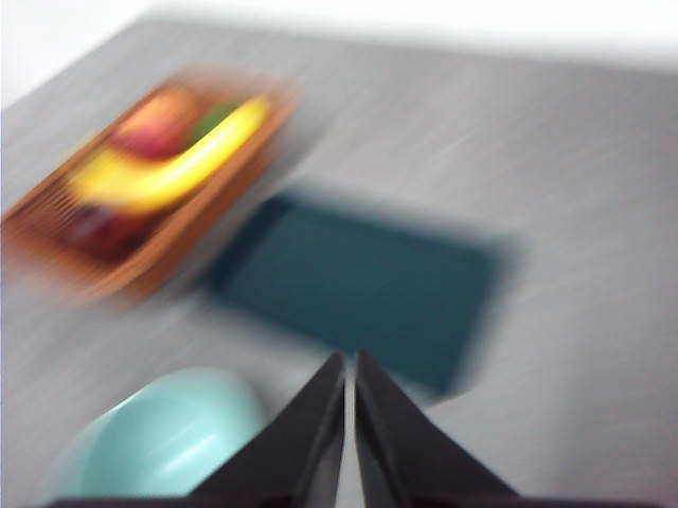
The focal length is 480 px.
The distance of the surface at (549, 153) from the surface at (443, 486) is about 51.4 cm.
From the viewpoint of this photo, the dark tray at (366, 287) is 43.3 cm away.
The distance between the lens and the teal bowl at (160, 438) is 35.6 cm.
